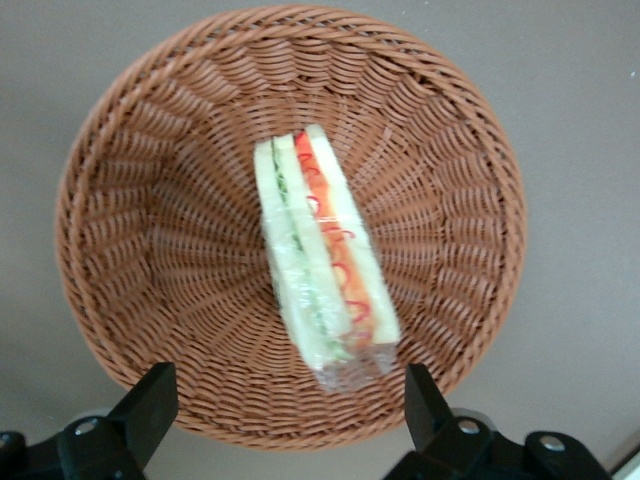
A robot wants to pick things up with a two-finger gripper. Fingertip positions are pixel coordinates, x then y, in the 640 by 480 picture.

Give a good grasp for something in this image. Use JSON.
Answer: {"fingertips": [[275, 309], [396, 277]]}

